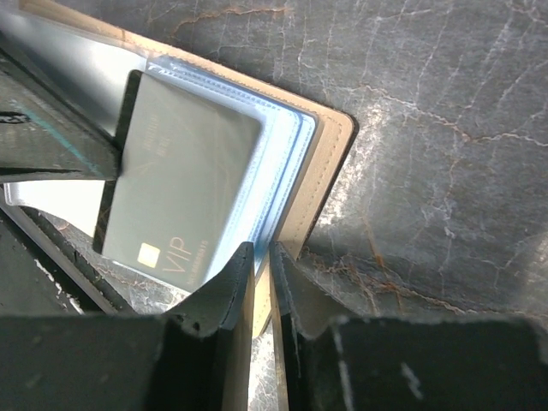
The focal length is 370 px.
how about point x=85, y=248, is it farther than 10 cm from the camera Yes.
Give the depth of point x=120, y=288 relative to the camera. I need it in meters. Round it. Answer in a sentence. The depth of point x=120, y=288 is 0.22 m.
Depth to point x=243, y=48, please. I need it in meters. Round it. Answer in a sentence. Point x=243, y=48 is at a depth of 0.16 m.
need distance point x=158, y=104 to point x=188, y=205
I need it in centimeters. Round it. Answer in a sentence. Taking depth into account, point x=158, y=104 and point x=188, y=205 are 4 cm apart.
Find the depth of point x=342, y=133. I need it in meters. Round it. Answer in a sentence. From the viewpoint of this photo, point x=342, y=133 is 0.13 m away.
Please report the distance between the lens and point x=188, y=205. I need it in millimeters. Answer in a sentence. Point x=188, y=205 is at a depth of 153 mm.
